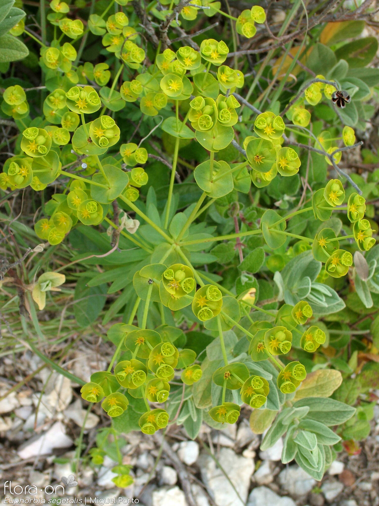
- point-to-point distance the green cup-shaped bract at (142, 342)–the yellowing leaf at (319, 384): 0.118 meters.
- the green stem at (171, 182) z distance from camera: 0.236 meters.
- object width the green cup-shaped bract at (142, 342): 0.014 meters.
